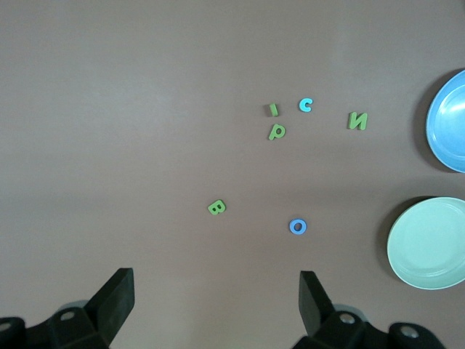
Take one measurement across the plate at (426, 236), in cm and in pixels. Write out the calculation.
True size: about 18.9 cm
Edges: (426, 200), (426, 289)
Size in the image = 289 - 200 = 89 px
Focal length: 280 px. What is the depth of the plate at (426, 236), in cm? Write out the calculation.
Depth = focal length * true size / size in the image = 280 * 18.9 / 89 = 59.5 cm
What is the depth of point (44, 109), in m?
0.548
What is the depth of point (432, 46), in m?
0.514
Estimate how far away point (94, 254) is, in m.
0.607
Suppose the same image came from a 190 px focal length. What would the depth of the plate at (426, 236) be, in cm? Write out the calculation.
Depth = focal length * true size / size in the image = 190 * 18.9 / 89 = 40.3 cm
